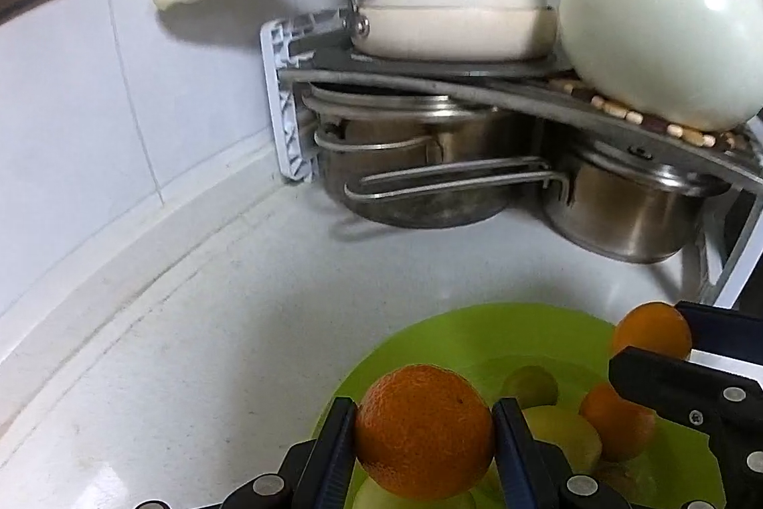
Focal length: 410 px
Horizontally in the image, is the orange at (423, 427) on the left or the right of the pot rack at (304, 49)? right
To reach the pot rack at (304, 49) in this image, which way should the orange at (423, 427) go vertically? up
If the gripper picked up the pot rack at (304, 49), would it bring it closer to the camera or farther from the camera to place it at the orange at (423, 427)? closer
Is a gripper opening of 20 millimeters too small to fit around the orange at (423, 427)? Yes.
